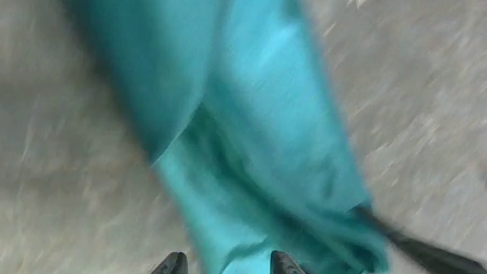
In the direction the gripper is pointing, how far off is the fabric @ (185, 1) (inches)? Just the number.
2.2
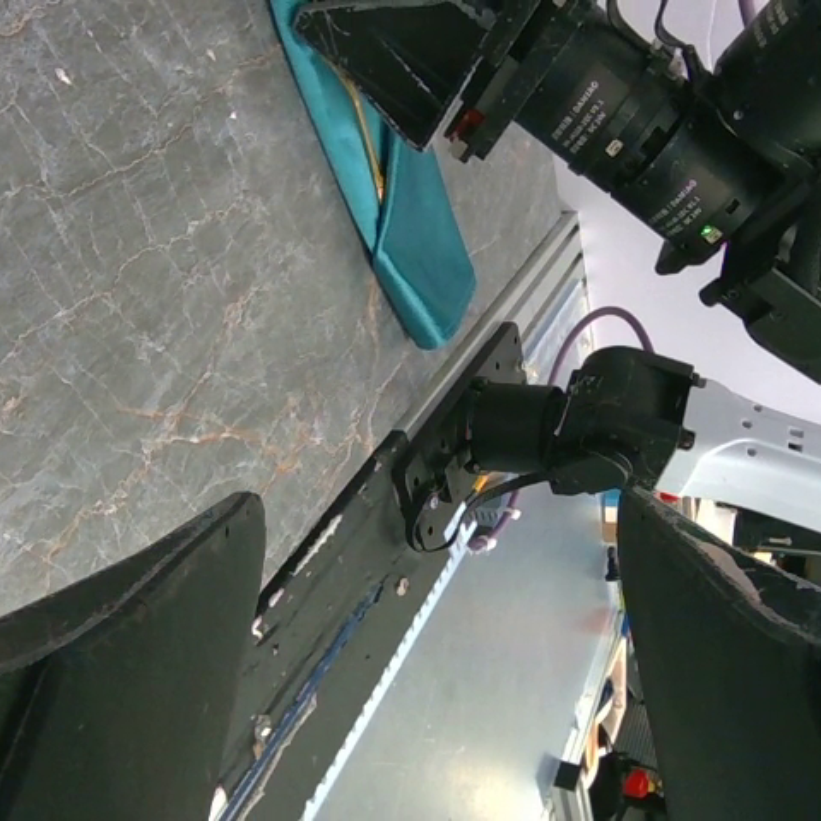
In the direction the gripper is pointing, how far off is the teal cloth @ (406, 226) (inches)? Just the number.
10.2
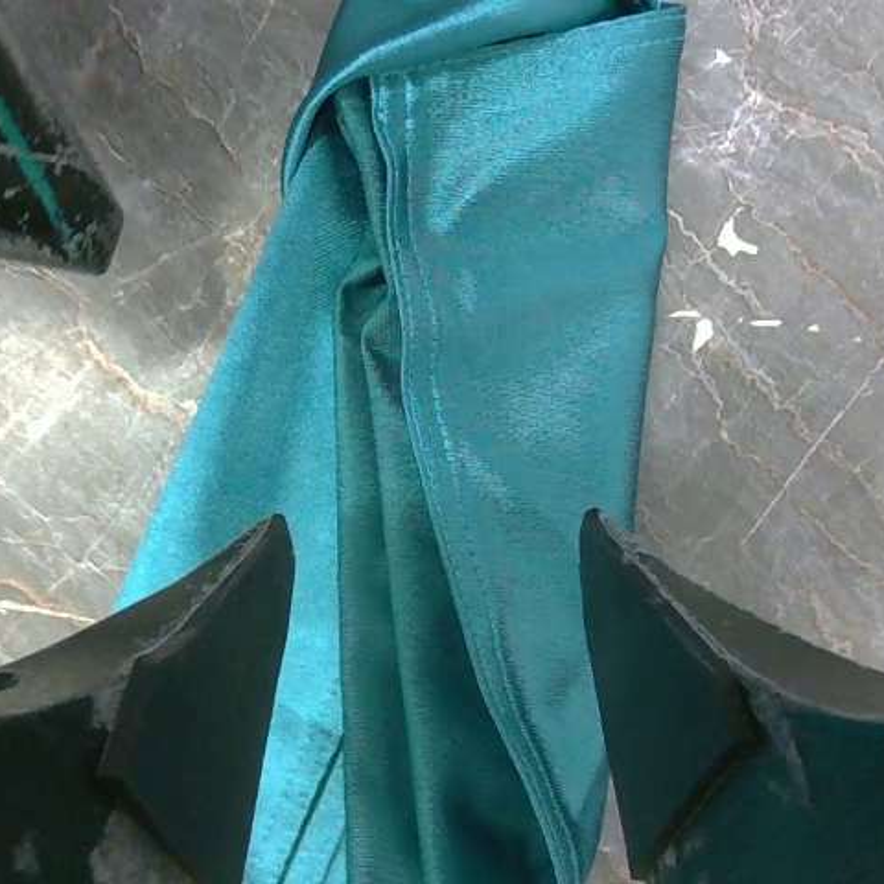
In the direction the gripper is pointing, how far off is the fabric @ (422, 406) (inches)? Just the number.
1.5
